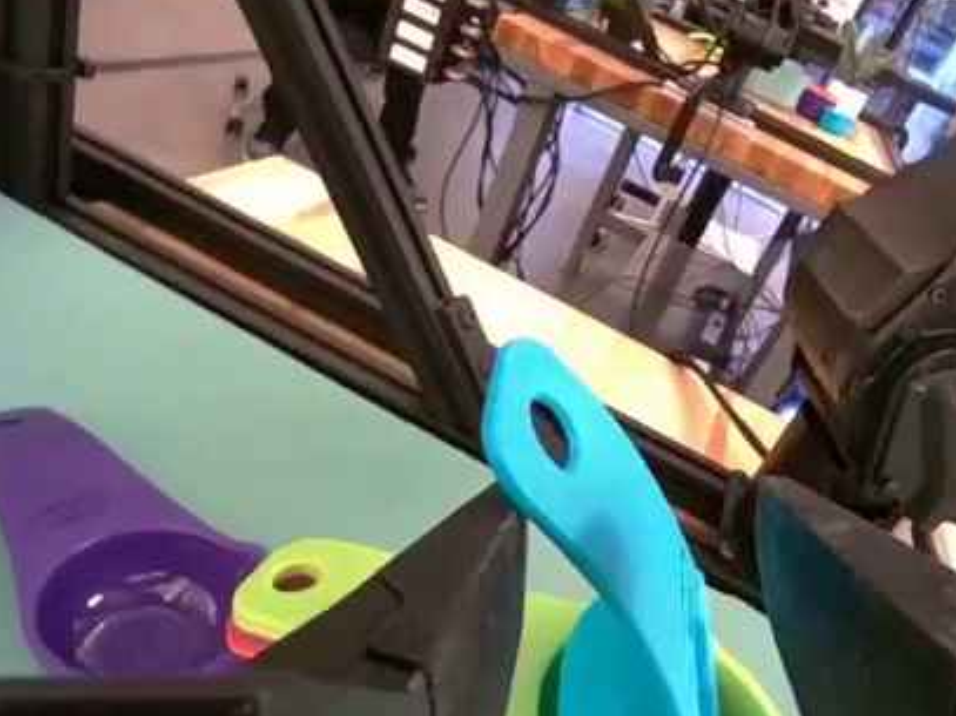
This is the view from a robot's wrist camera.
Straight-line range from the fingertips to the purple measuring cup: 6.5 inches.
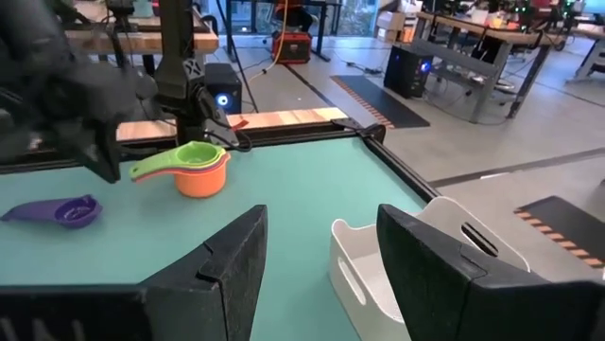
Straight-line range from the fingertips to the lime-green plastic scoop: 17.4 inches.
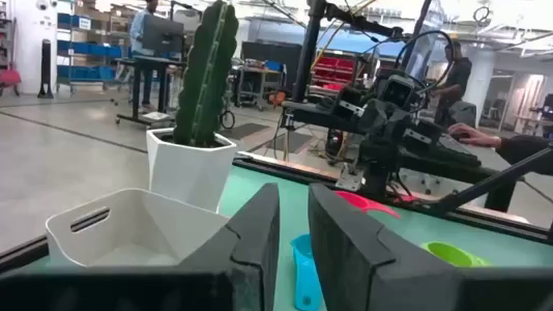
Straight-line range from the fingertips to the basket at column 135, row 228: 16.0 inches.
